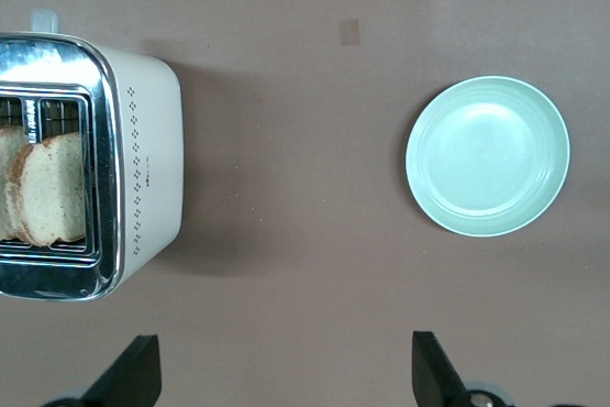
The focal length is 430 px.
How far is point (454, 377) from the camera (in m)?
0.117
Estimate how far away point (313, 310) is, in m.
0.591
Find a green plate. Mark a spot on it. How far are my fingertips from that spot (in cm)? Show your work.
Where the fingertips would meet: pixel (288, 342), depth ≈ 16.4 cm
Green plate: pixel (489, 154), depth ≈ 53.6 cm
Ahead = object depth − fingertip depth = 53.6 − 16.4 = 37.2 cm
Right of the fingertips ≈ 23.0 cm
Down from the fingertips ≈ -9.7 cm
Straight-line distance = √(ahead² + right² + down²) = √(37.2² + 23.0² + (-9.7)²) = 44.8 cm
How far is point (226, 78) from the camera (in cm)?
54.0
